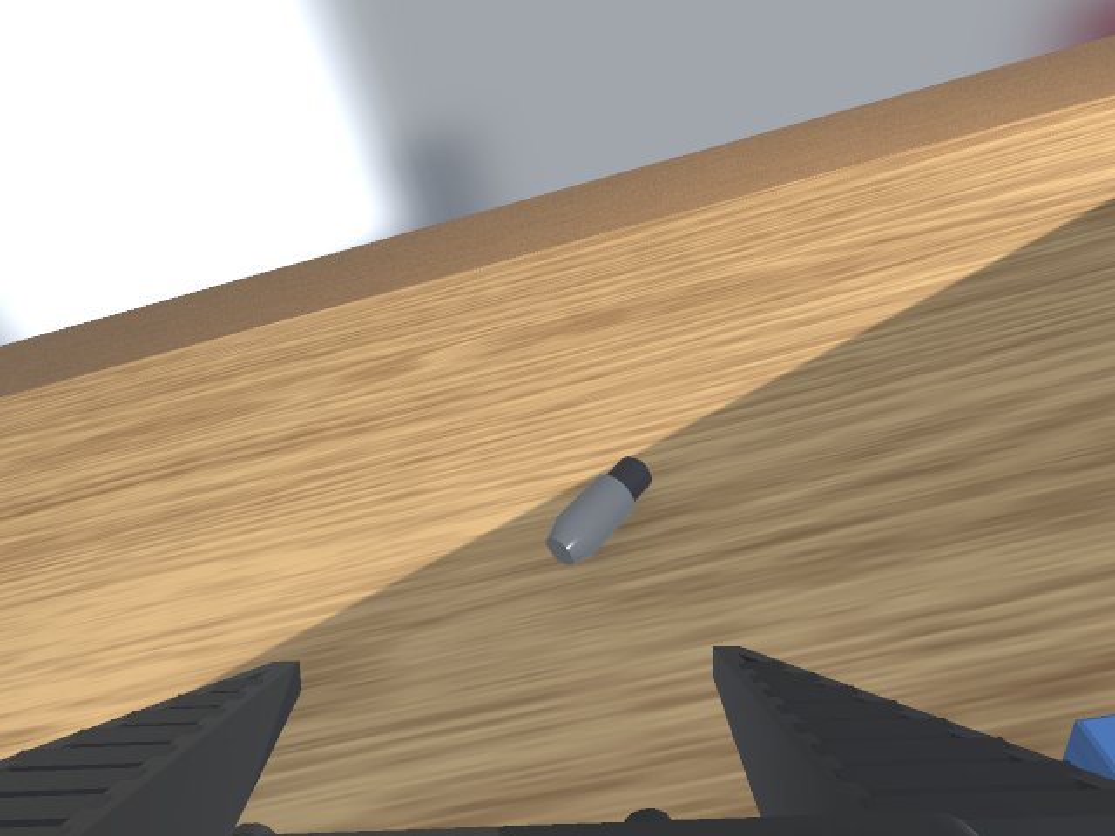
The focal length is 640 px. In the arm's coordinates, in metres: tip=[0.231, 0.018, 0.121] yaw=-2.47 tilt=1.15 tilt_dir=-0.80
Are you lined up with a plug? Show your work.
Plug: pixel (598, 511)
Spot straight below the gripper: (566, 793)
Offset right in the image ≈ 0.016 m
Offset up in the image ≈ 0.073 m
Image right, in the arm's axes = (cos(yaw), sin(yaw)) = (cos(-2.47), sin(-2.47)) = (-0.783, -0.622)
Image up, in the arm's axes = (-sin(yaw), cos(yaw)) = (0.622, -0.783)
Move = offset right × image right + offset up × image up = 0.016 × (-0.783, -0.622) + 0.073 × (0.622, -0.783) = (0.033, -0.067) m
New position = tip + move = (0.231, 0.018) + (0.033, -0.067) = (0.264, -0.049) m
Length of the move = √(0.033² + (-0.067)²) = 0.075 m
Lined up (within 0.02 m)? 0.075 ≥ 0.02, so no
